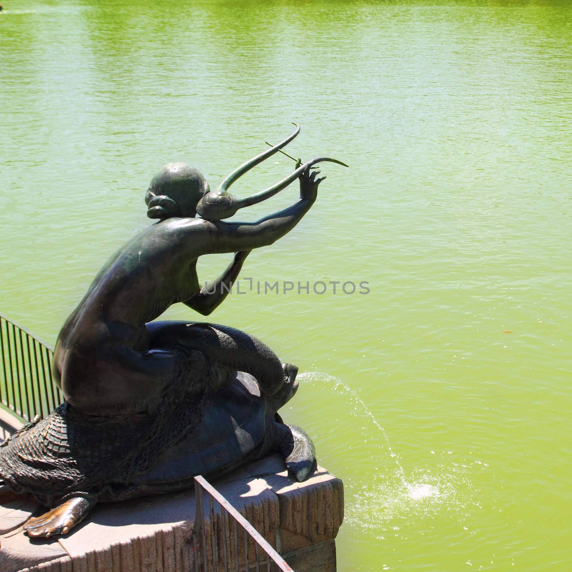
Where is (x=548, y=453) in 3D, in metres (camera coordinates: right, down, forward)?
(2.07, 1.32, 6.39)

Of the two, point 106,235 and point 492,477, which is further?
point 106,235

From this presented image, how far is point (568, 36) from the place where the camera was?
2948 centimetres

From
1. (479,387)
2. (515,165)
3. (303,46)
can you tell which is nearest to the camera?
(479,387)

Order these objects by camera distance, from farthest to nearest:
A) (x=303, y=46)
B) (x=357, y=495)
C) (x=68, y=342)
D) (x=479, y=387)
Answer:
(x=303, y=46) → (x=479, y=387) → (x=357, y=495) → (x=68, y=342)

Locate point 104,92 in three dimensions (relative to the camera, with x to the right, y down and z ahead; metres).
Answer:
(-4.78, -5.09, 21.42)

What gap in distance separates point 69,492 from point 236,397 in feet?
3.52

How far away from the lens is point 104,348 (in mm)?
4148

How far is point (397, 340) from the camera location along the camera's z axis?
8.20 metres

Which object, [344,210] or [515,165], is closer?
[344,210]

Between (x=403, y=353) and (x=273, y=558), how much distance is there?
4981 mm

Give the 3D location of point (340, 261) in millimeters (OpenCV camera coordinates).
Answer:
(685, -305, 10281)

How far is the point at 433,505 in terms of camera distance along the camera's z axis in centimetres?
577

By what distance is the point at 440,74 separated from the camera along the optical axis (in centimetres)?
2334

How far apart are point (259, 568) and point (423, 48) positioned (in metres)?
25.9

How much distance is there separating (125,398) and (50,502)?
658 mm

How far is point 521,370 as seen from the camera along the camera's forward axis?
760 cm

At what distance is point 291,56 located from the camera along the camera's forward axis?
26.8m

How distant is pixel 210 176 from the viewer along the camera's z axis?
13.9 m

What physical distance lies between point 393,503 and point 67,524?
2.63 m

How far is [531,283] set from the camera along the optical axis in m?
9.49

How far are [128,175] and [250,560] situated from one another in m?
10.7
